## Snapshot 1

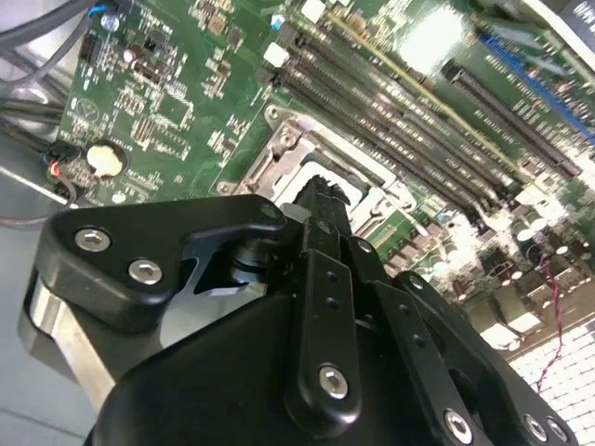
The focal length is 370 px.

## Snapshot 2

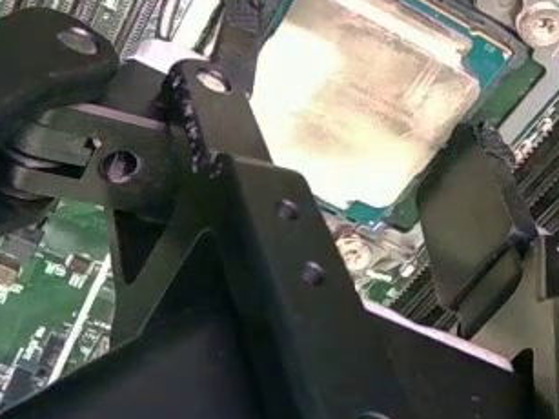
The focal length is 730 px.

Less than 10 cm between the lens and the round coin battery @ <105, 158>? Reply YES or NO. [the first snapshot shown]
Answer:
NO
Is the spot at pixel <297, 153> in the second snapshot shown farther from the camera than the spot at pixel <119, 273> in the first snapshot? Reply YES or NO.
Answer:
YES
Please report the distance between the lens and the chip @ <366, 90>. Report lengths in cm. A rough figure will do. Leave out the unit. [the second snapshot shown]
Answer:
14
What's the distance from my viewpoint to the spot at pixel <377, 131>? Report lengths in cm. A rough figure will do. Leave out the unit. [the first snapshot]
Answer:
19
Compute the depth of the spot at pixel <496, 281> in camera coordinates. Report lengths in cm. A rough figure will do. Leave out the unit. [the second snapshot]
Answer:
12
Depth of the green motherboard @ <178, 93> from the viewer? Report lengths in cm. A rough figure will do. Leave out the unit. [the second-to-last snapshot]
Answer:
19
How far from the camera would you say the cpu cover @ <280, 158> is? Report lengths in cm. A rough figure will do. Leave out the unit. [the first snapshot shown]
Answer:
20
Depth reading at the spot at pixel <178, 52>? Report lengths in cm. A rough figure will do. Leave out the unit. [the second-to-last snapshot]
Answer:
18
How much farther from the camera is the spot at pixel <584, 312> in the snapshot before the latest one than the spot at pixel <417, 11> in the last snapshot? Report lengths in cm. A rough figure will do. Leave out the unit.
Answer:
8
